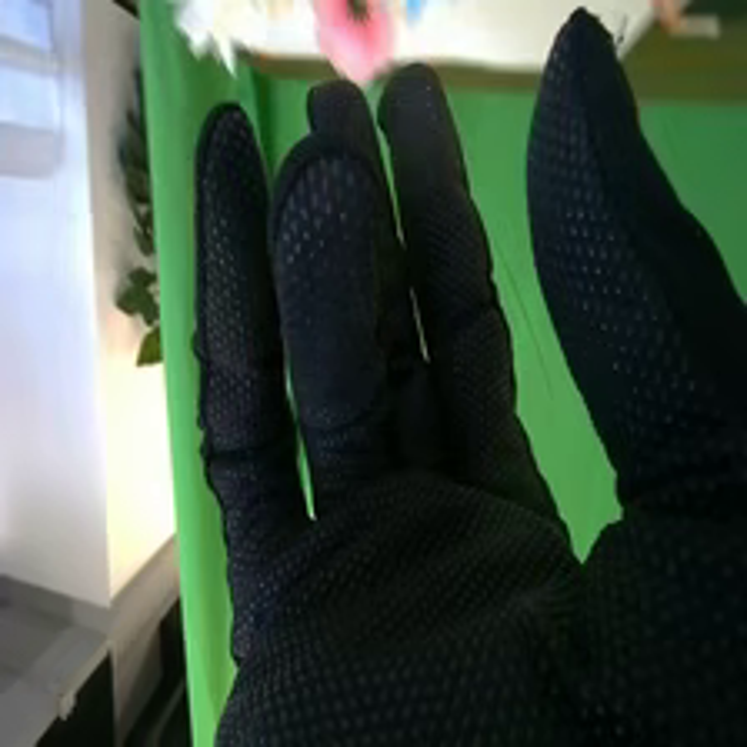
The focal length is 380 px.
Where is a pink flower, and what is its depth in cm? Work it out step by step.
Location: (355, 38)
Edges: (321, 41), (391, 41)
Size in pixels = 391 − 321 = 70 px
Real size ≈ 4.2 cm
Distance = focal length × real size ÷ size in pixels = 380 × 4.2 ÷ 70 = 22.8 cm
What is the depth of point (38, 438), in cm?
268.4
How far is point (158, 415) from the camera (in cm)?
315.3
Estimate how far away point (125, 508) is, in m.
2.905
